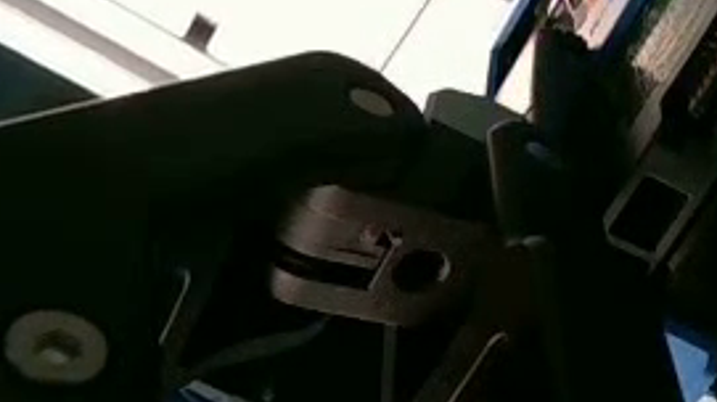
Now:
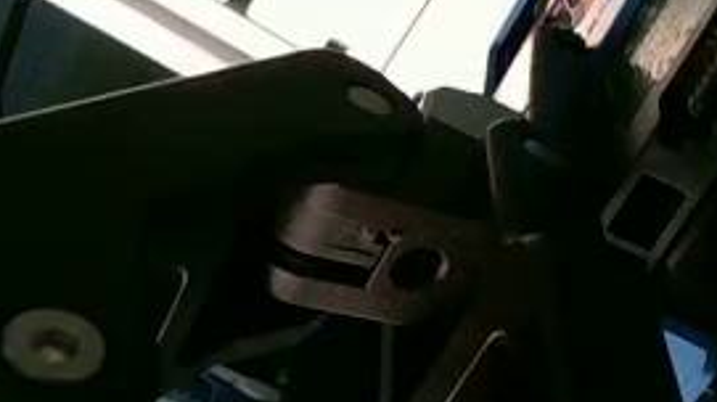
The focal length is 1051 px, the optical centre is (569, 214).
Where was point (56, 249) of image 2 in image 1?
on the gripper
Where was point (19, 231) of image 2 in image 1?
on the gripper
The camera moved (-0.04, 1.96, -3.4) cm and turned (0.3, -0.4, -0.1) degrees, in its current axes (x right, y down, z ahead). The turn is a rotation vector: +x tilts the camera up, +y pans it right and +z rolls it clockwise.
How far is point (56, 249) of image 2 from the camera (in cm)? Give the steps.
In image 1: it moves with the camera, so can't triangulate
Estimated depth ≈ 8.0 cm
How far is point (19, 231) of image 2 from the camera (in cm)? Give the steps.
In image 1: it moves with the camera, so can't triangulate
Estimated depth ≈ 8.0 cm
